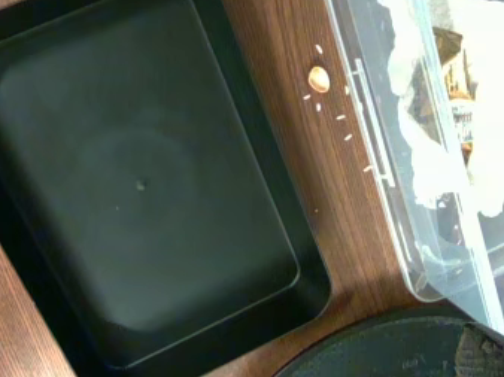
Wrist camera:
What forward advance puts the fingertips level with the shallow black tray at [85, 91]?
approximately 25.1 cm
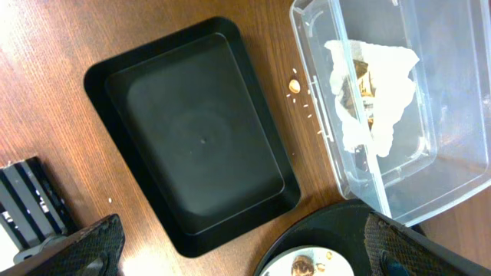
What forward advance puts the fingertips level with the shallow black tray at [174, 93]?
approximately 25.1 cm
